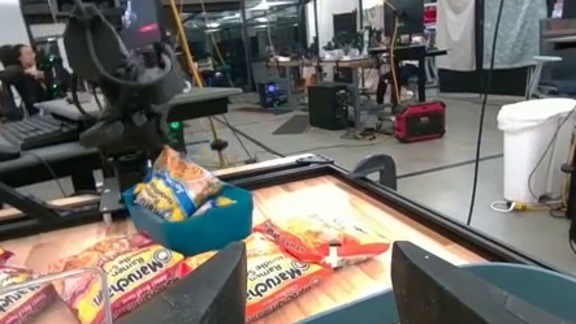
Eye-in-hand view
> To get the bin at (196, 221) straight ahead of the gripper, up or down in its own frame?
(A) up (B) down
(B)
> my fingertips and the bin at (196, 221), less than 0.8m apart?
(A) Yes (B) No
(A)
